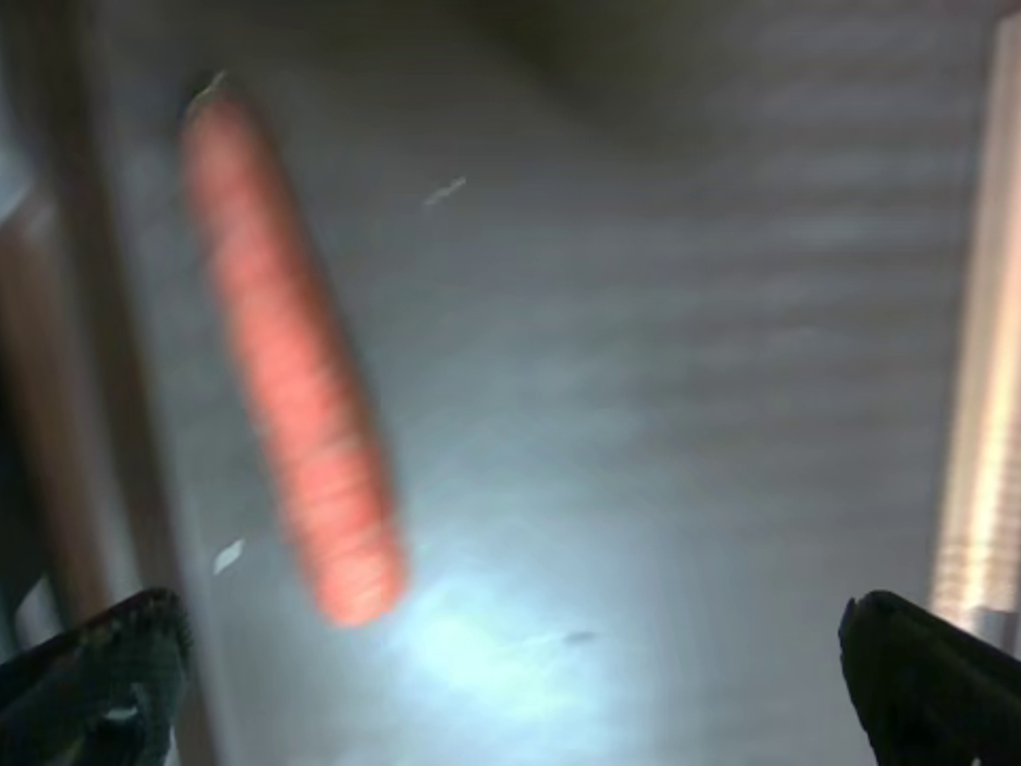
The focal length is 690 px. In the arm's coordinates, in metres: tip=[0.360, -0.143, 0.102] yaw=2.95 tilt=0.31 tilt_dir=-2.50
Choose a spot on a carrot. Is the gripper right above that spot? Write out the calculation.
Carrot: at (320, 445)
Going straight down, the gripper lands at: (440, 416)
Error right in the image: about -0.032 m
Error up in the image: about 0.000 m
Image right, in the arm's axes = (cos(yaw), sin(yaw)) = (cos(2.95), sin(2.95)) = (-0.982, 0.190)
Image up, in the arm's axes = (-sin(yaw), cos(yaw)) = (-0.190, -0.982)
Move = error right * image right + error up * image up = -0.032 * (-0.982, 0.190) + 0.000 * (-0.190, -0.982) = (0.031, -0.006) m
Goal = tip + move = (0.360, -0.143) + (0.031, -0.006) = (0.391, -0.149) m
Length of the move = sqrt(0.031^2 + (-0.006)^2) = 0.032 m
Lined up (within 0.02 m)? 0.032 >= 0.02, so no
